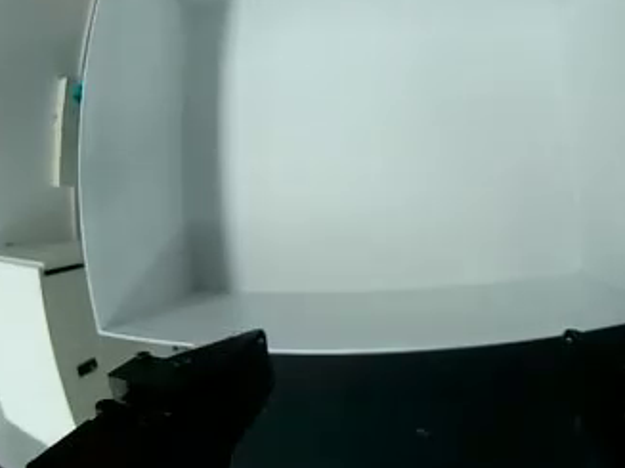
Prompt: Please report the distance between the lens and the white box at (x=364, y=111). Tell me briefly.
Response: The distance between the lens and the white box at (x=364, y=111) is 32.8 cm.

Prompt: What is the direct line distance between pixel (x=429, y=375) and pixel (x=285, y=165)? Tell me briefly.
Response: Pixel (x=285, y=165) lies at a distance from pixel (x=429, y=375) of about 22.9 cm.

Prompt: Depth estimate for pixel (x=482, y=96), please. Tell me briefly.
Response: In this image, the depth of pixel (x=482, y=96) is roughly 30.1 cm.

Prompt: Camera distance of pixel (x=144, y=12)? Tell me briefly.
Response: The depth of pixel (x=144, y=12) is 29.5 cm.

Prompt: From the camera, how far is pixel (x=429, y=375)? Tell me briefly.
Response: Looking through the camera, pixel (x=429, y=375) is about 34.6 cm away.

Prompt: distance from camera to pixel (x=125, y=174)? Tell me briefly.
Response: Pixel (x=125, y=174) lies at roughly 30.2 cm from the camera.

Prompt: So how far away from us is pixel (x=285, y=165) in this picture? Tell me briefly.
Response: The estimated depth of pixel (x=285, y=165) from the camera is 35.1 cm.

